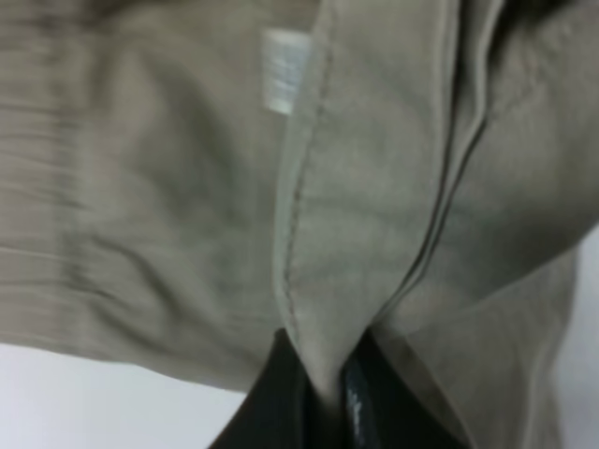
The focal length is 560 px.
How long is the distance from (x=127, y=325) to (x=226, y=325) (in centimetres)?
4.3

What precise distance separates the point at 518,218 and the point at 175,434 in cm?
18.9

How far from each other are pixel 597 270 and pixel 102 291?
232mm

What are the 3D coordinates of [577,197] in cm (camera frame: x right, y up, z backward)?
(13.0, 1.4, -26.4)

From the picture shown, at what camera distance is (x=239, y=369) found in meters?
0.260

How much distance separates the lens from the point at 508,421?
0.933 feet

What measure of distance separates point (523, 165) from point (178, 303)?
6.59 inches

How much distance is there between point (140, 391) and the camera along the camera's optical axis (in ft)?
0.855

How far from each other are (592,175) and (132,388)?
0.232 meters

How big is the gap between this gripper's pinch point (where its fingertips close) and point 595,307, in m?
0.211

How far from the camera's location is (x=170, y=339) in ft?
0.831

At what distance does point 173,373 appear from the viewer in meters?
0.257

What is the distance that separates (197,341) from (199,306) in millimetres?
17

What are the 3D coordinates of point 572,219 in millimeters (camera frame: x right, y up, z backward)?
(129, 4, -267)

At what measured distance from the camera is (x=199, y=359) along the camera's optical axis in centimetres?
25.7

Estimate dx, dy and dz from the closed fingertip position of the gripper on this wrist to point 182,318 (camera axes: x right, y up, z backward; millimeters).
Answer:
(-56, -10, -134)

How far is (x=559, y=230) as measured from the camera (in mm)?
269

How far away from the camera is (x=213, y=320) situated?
0.833 ft

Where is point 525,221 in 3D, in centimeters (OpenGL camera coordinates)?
(10.6, 0.3, -26.3)

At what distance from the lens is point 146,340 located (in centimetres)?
25.1

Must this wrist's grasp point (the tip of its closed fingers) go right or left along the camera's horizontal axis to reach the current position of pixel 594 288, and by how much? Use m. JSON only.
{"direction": "right", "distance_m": 0.139}
